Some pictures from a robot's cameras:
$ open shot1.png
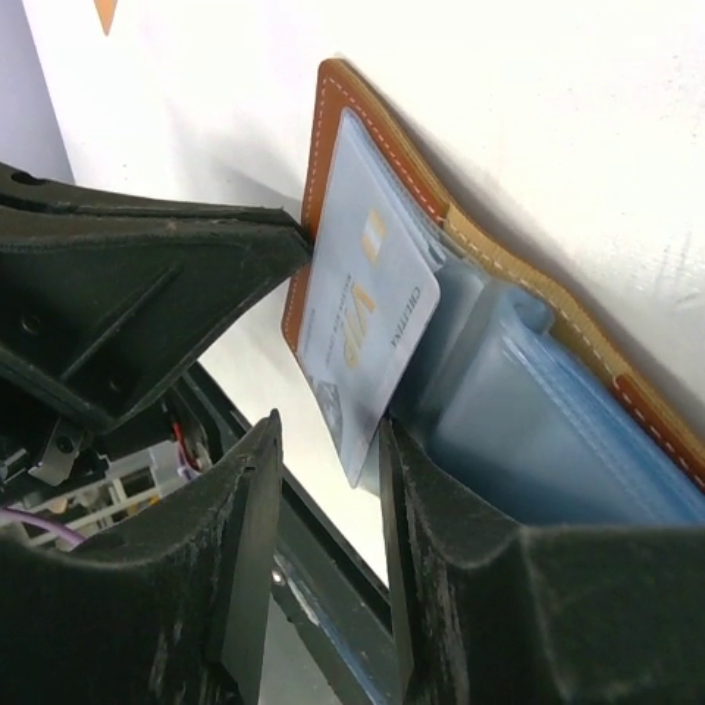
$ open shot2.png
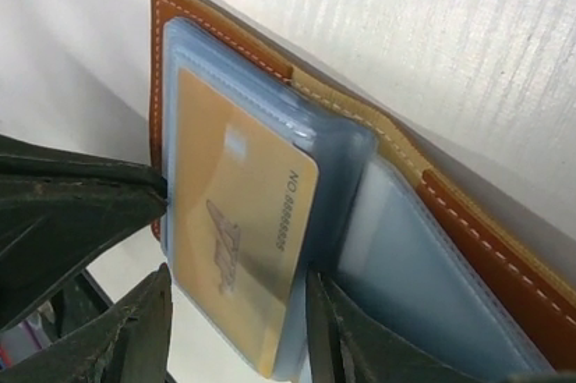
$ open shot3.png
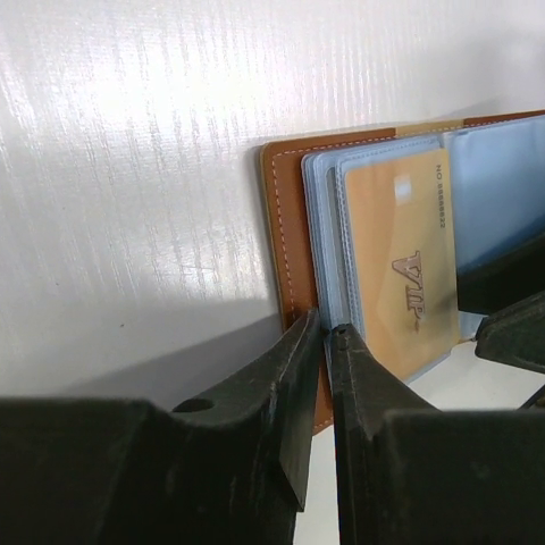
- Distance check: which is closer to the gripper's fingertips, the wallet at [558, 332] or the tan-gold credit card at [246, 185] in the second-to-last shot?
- the tan-gold credit card
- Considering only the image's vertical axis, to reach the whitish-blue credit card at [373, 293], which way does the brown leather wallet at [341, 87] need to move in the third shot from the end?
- down
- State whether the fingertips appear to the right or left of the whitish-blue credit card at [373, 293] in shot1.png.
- left
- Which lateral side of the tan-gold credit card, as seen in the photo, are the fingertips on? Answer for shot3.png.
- left
